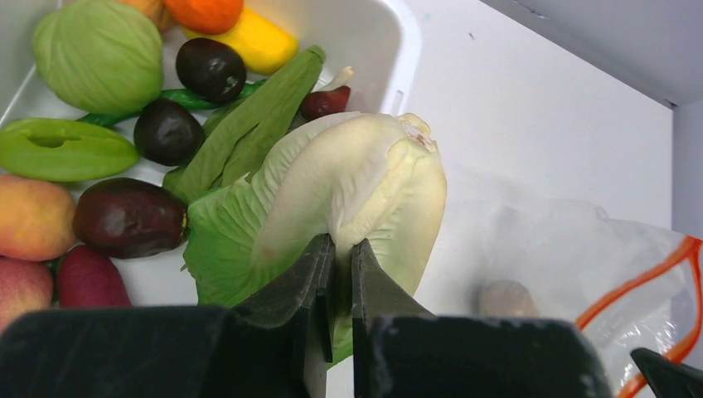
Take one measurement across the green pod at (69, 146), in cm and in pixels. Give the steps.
Actual span ≈ 5.4 cm
Edge pixels: (67, 182), (71, 120)
Span in pixels = √((71 - 67)² + (182 - 120)²) = 62 px
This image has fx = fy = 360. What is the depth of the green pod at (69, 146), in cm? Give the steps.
Distance from the camera = focal length · actual span / span in pixels = 360 · 5.4 / 62 = 31.4 cm
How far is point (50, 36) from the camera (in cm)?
27.6
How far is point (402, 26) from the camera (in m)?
0.341
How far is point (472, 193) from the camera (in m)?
0.546
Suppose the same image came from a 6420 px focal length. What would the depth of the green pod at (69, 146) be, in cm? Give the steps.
Distance from the camera = focal length · actual span / span in pixels = 6420 · 5.4 / 62 = 559.2 cm
